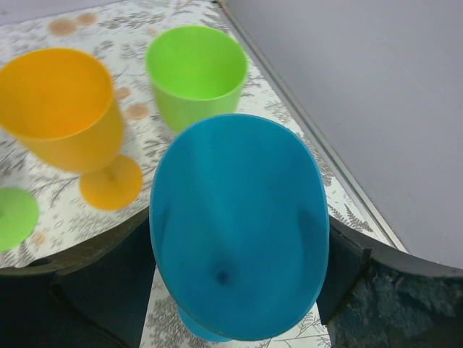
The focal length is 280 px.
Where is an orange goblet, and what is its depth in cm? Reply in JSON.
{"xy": [60, 109], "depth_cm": 24.4}
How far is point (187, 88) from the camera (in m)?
0.286
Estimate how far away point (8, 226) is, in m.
0.309
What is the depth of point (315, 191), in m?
0.117
